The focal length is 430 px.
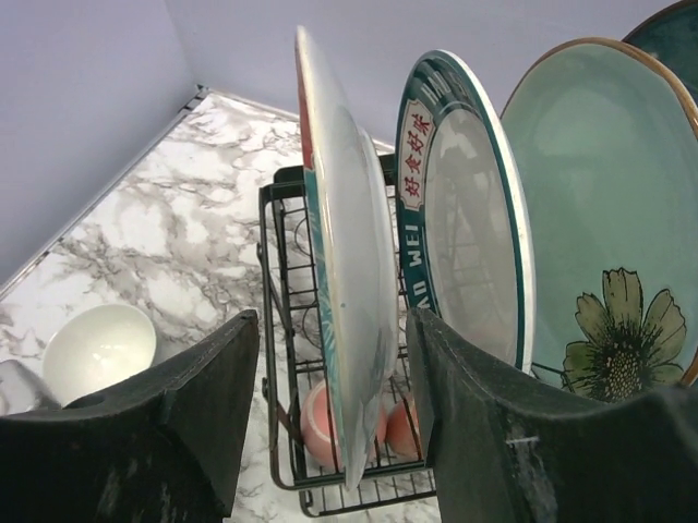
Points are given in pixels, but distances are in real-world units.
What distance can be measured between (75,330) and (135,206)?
22.6 centimetres

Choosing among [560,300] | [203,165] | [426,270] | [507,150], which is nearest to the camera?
[507,150]

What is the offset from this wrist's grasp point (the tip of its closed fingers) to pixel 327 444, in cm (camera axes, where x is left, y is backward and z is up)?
(1.4, -19.1, -12.4)

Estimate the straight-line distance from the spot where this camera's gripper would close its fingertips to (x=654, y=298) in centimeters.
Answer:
14.7

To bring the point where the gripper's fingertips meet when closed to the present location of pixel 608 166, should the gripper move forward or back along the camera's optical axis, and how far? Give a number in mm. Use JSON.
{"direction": "forward", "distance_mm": 54}

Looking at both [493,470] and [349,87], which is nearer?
[493,470]

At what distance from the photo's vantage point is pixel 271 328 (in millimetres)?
275

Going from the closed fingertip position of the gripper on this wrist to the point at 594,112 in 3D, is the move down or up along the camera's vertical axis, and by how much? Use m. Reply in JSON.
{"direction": "up", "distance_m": 0.092}

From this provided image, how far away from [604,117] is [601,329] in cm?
11.0

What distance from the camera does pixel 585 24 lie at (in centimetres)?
43.7

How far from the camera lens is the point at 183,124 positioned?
715 mm

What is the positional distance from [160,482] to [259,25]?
68.6cm

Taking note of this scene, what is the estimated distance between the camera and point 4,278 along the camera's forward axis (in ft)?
1.933

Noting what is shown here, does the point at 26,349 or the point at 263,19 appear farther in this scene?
the point at 263,19

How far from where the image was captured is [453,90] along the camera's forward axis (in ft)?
0.662

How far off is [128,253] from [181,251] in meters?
0.074

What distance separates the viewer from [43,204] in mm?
607

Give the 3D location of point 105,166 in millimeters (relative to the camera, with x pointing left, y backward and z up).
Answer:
(396, -678, 158)

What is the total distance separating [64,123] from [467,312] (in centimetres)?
62.6

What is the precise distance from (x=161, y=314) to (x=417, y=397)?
47.8 cm

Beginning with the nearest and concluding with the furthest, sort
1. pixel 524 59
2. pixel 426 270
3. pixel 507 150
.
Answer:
pixel 507 150
pixel 426 270
pixel 524 59

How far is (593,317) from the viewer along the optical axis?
0.770ft

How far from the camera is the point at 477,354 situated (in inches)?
3.94

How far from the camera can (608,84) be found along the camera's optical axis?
0.189 metres

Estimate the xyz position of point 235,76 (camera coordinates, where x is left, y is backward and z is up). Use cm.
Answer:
(20.2, -73.0, 32.3)

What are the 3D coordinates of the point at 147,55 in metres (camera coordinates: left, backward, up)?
(0.325, -0.672, 0.333)

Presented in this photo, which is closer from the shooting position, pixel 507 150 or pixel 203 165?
pixel 507 150
